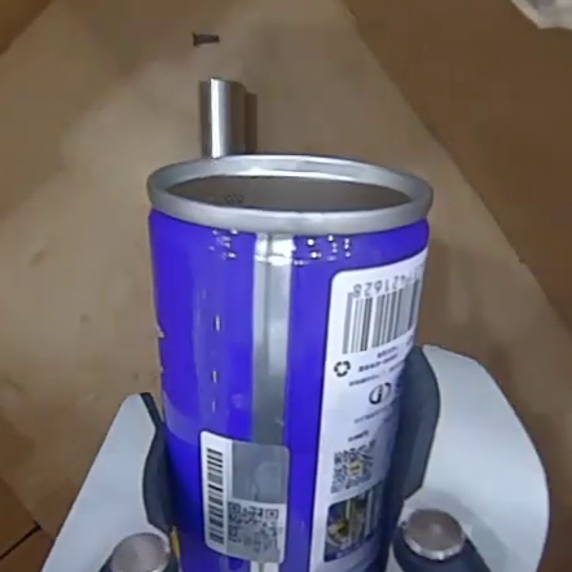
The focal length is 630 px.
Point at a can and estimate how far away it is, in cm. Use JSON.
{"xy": [287, 269], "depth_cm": 8.2}
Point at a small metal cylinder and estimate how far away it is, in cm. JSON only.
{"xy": [224, 102], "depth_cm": 20.2}
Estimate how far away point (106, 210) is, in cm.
23.5
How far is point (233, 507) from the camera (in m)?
0.10
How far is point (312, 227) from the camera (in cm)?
8.0
